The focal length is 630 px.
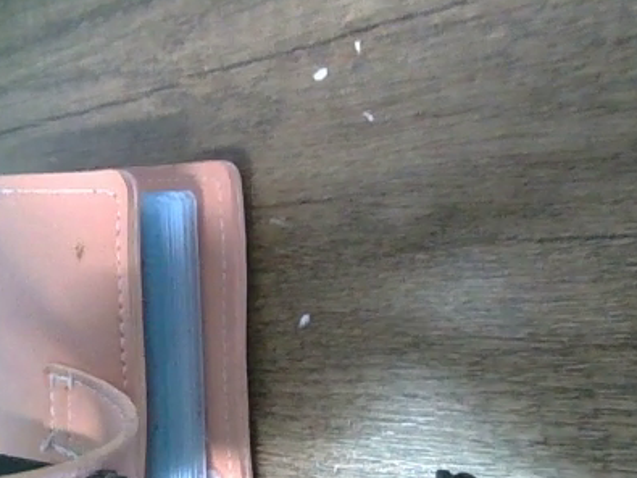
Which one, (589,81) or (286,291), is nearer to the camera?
(589,81)

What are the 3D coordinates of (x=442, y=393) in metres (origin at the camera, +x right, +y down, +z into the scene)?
(0.023, 0.029, 0.118)

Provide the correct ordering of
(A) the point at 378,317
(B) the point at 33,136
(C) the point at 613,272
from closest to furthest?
(C) the point at 613,272 < (A) the point at 378,317 < (B) the point at 33,136

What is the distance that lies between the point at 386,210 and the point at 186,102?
0.180 ft

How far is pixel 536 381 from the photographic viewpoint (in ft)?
0.358

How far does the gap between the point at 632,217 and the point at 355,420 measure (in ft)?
0.206

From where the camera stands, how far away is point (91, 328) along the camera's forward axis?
4.93 inches

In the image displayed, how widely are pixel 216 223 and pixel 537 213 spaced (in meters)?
0.063

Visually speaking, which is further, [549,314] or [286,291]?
[286,291]

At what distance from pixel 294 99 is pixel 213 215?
0.029 m

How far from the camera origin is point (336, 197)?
12.6 centimetres

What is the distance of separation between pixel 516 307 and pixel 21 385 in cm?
11.0

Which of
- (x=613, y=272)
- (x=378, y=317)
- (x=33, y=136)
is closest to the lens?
(x=613, y=272)

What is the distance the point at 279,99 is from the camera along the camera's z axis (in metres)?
0.132

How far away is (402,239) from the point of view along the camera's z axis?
12.0 cm

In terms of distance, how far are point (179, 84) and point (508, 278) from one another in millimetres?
84

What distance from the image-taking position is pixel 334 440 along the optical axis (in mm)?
129

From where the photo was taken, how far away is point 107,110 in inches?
6.16

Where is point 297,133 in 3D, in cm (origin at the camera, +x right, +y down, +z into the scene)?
(-0.4, -2.1, 13.0)

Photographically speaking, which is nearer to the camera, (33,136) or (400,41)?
(400,41)

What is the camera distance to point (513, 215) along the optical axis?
0.361 feet

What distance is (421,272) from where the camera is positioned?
11.8 cm

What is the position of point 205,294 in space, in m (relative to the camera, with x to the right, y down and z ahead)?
(-0.024, 0.012, 0.134)
